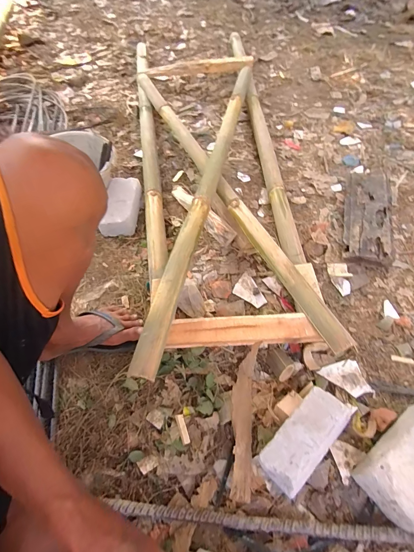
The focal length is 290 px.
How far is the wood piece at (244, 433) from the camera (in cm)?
60.2
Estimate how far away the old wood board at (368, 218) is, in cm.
88.4
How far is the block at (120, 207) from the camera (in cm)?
96.3
